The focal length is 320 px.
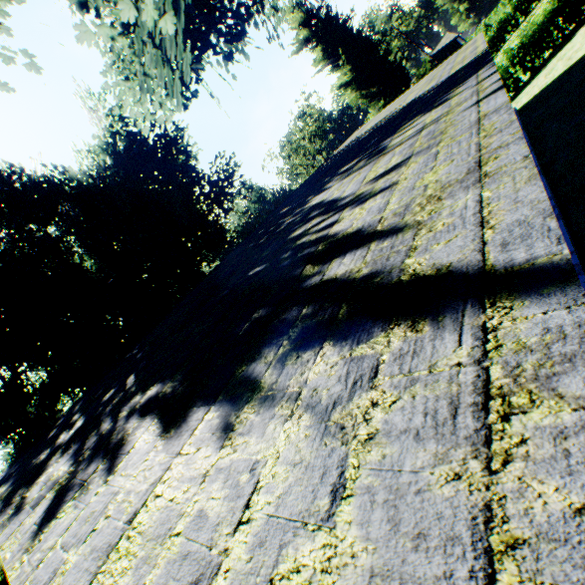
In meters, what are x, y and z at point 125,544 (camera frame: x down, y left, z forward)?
(1.04, 0.69, 1.28)

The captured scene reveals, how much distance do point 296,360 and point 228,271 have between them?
4.82 metres

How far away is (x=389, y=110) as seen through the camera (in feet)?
46.7

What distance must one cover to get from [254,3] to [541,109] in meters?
11.5

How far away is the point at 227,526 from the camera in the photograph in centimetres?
100

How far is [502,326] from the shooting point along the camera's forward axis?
37.2 inches

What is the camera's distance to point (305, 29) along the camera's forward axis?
109 ft

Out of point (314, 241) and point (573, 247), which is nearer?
point (314, 241)

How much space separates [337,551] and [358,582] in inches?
3.3

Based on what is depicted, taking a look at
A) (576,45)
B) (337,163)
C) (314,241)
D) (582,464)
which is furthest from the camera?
(576,45)

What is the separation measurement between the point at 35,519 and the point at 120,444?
2.47ft

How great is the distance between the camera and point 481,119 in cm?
294

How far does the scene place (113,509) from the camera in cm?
158

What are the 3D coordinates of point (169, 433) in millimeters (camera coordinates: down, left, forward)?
(843, 735, 1880)

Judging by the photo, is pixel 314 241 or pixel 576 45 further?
pixel 576 45

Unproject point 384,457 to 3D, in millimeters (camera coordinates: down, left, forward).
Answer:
(442, -244, 845)

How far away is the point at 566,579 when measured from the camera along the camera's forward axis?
484 millimetres

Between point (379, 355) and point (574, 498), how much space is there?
2.23 ft

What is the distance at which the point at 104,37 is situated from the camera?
192 inches

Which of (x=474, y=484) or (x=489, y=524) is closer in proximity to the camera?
(x=489, y=524)

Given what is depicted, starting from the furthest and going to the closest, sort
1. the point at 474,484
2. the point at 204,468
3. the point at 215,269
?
the point at 215,269 → the point at 204,468 → the point at 474,484

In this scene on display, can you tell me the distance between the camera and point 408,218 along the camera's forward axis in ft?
7.05

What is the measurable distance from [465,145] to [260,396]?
2543mm
